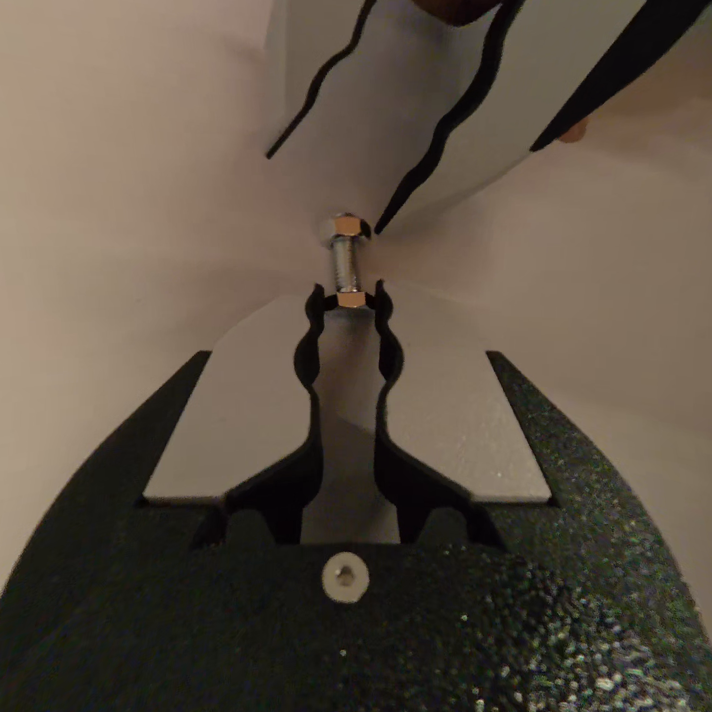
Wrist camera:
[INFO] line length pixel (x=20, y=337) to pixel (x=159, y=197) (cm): 6.9
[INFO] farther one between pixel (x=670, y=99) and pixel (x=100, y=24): pixel (x=670, y=99)
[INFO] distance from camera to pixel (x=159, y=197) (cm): 14.0
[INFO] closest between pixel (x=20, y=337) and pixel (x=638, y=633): pixel (x=638, y=633)
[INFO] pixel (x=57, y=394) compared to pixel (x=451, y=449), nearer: pixel (x=451, y=449)
